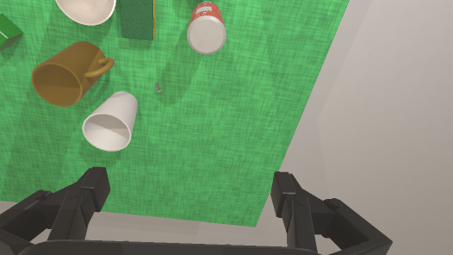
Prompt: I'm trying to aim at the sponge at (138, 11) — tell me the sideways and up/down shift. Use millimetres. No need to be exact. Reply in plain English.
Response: Translate 114 millimeters to the left and 45 millimeters up.

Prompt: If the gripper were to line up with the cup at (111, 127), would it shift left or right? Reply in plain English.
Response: Left, that's it.

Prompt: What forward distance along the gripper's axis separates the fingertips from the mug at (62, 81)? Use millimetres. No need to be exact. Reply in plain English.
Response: 316 millimeters.

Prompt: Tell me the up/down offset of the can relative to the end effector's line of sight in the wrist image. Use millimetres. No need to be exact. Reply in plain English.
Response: The can is 36 millimeters up.

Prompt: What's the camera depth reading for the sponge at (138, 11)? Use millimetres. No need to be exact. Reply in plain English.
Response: About 416 millimeters from the camera.

